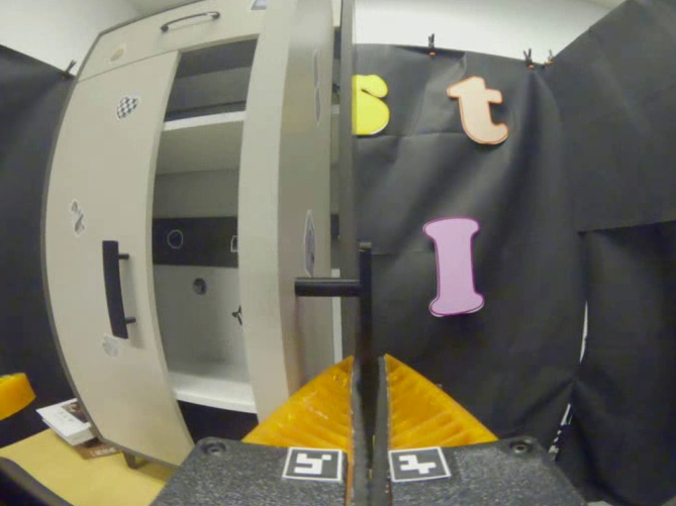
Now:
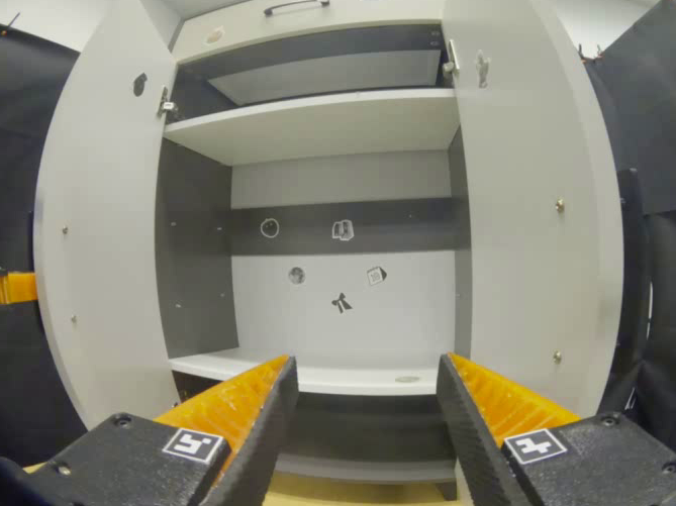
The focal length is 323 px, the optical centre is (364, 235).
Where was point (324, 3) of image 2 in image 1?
[215, 16]
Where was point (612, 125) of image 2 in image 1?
[547, 132]
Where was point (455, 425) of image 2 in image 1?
on the gripper
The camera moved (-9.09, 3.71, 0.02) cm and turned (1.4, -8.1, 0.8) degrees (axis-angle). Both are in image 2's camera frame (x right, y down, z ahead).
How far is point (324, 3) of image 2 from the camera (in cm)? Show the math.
Match in image 1: (215, 16)
Lens distortion: too large to triangulate
Depth by eye ≈ 30.7 cm
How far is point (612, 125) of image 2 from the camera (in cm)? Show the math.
Match in image 1: (547, 132)
Lens distortion: too large to triangulate
Depth by eye ≈ 54.1 cm
